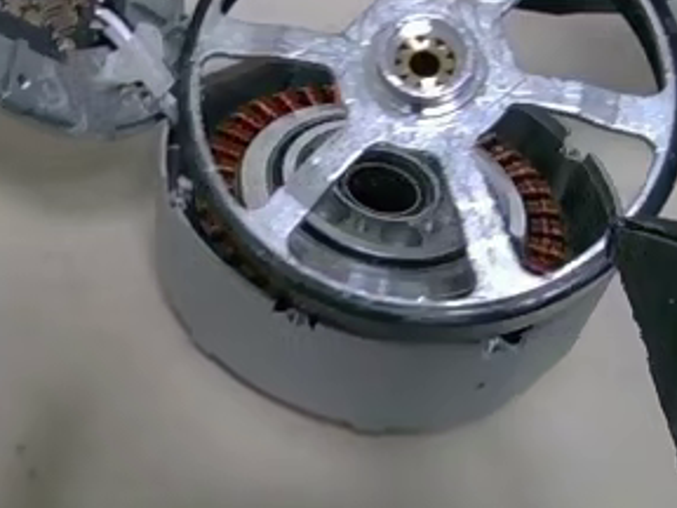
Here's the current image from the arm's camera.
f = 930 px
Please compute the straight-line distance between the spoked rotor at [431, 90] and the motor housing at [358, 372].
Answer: 4.8 centimeters
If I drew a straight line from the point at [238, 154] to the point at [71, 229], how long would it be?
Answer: 4.0 centimeters
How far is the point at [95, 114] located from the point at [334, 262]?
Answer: 5.0 centimeters
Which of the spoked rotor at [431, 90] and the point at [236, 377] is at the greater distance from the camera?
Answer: The point at [236, 377]
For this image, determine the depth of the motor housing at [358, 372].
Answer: 15.8 centimeters
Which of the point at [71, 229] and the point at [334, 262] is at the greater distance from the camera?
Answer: The point at [71, 229]
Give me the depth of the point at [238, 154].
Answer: 17.6 centimeters
